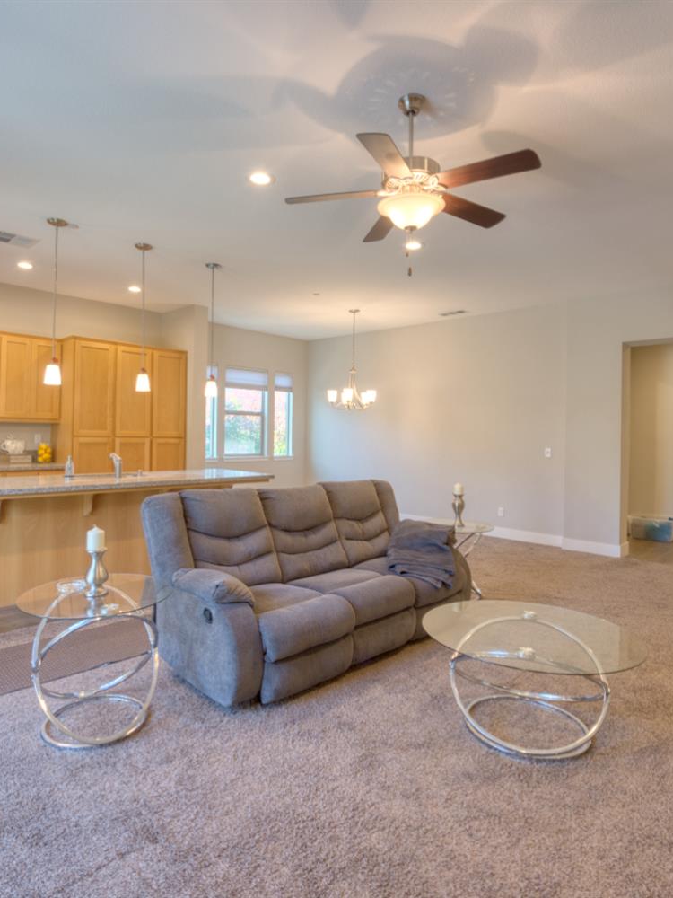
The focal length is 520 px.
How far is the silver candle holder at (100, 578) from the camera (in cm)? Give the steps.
Edge pixels: (90, 552), (107, 616)
True span ≈ 29.8 cm
Span in the image = √((107 − 90)² + (616 − 552)²) = 66 px
Depth = focal length × true span ÷ span in the image = 520 × 29.8 ÷ 66 = 234.8 cm
